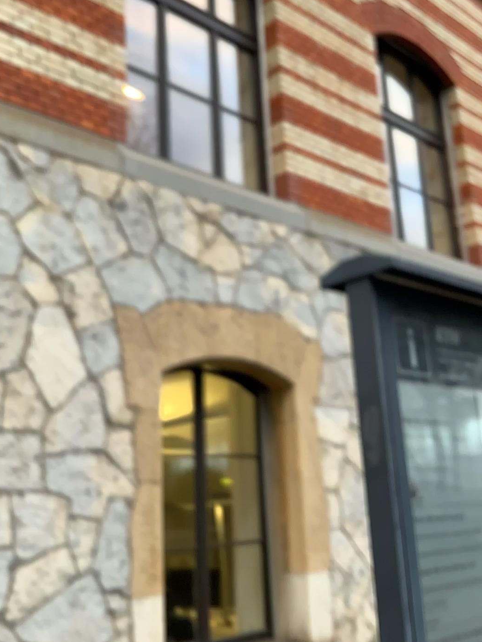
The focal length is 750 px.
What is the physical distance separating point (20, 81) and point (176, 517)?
2993mm

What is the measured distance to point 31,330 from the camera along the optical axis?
436 cm

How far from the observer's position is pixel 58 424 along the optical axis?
4.40 meters

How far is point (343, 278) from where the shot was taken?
1.97m

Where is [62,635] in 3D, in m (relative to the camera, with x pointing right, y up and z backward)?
(-0.96, -1.69, -4.18)

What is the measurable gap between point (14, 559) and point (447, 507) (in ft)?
9.05

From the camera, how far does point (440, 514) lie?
204 centimetres

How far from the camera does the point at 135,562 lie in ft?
15.0

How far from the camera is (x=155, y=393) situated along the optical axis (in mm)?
4901

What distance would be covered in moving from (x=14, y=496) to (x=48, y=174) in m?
1.93

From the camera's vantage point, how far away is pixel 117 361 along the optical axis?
477 centimetres

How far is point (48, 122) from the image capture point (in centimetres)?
476

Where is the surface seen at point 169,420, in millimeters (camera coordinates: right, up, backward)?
(-464, -648, -4961)

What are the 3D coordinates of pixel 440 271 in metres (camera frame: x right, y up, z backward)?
(0.59, 0.14, -2.21)

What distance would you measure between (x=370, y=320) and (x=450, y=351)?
42 centimetres

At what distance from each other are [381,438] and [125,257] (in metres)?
3.30

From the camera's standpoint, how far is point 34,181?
4.57 m
